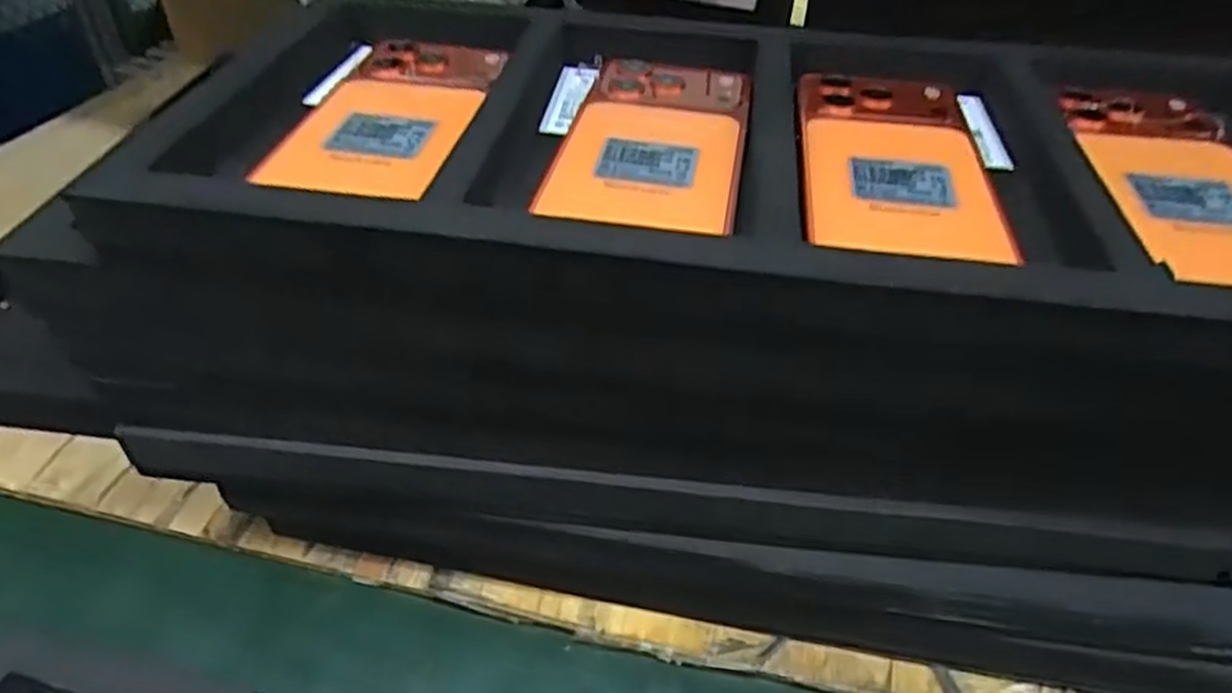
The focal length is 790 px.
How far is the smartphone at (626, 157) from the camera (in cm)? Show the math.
Edge pixels: (535, 194), (734, 220)
Actual size across the view ~ 8.7 cm
Apparent size = sqrt((734 - 535)**2 + (220 - 194)**2) = 201 px
Distance = focal length * actual size / apparent size = 790 * 8.7 / 201 = 34.2 cm
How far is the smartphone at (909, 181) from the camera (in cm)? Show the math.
Edge pixels: (805, 236), (1013, 237)
Actual size across the view ~ 8.8 cm
Apparent size = sqrt((1013 - 805)**2 + (237 - 236)**2) = 208 px
Distance = focal length * actual size / apparent size = 790 * 8.8 / 208 = 33.4 cm
